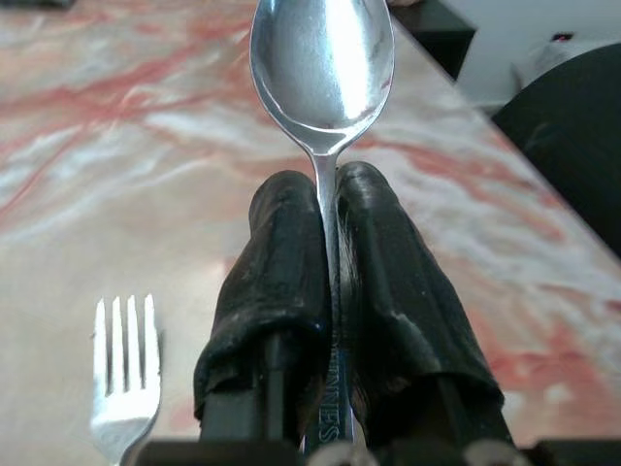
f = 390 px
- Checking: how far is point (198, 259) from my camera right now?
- 19.4 centimetres
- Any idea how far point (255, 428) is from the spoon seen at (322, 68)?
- 8.9 centimetres
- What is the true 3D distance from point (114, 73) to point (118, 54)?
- 3.3 centimetres
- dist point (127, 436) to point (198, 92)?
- 24.2 centimetres
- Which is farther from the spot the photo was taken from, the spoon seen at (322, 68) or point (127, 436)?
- Point (127, 436)
